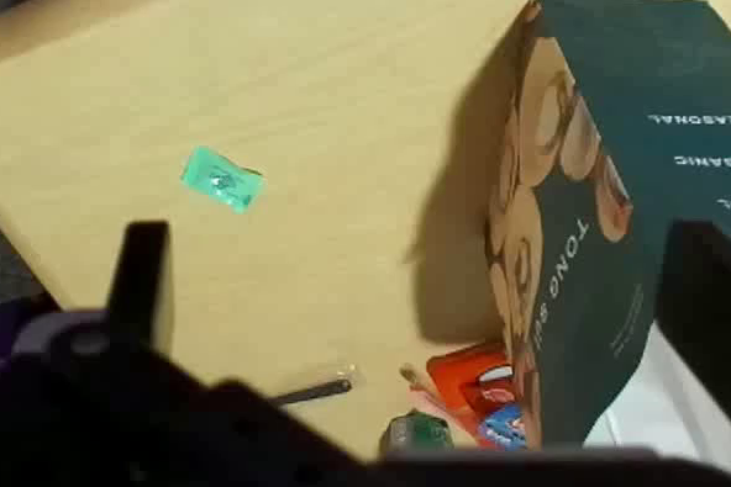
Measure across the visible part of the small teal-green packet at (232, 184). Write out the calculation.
Real span ≈ 5.8 cm
Opposite edges: (188, 162), (256, 196)
Apparent span = √((256 - 188)² + (196 - 162)²) = 76 px
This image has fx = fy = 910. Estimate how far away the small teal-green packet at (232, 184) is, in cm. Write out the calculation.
Depth = focal length · real span / apparent span = 910 · 5.8 / 76 = 69.4 cm
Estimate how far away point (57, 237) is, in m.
0.719
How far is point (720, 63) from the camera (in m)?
0.503
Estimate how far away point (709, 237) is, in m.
0.148
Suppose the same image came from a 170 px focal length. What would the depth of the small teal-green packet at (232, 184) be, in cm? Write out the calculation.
Depth = focal length · real span / apparent span = 170 · 5.8 / 76 = 13.0 cm
